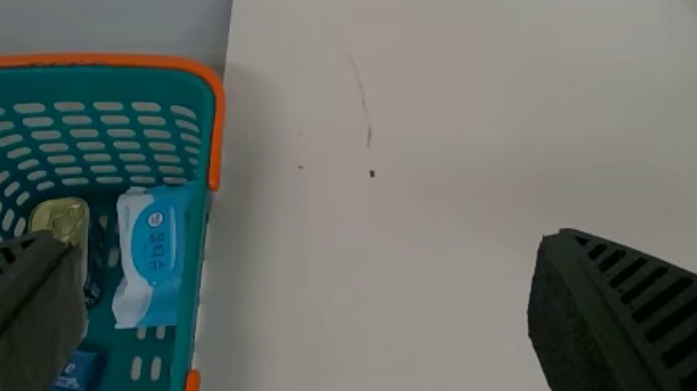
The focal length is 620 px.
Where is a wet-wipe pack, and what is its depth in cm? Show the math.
Location: (152, 217)
Edges: (147, 326), (154, 189)
Size in pixels = √((154 - 147)² + (326 - 189)²) = 137 px
Real size ≈ 12.9 cm
Depth = focal length · real size / size in pixels = 620 · 12.9 / 137 = 58.4 cm
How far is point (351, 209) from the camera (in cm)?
49.2
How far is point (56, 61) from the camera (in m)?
0.50
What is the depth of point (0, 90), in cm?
51.5
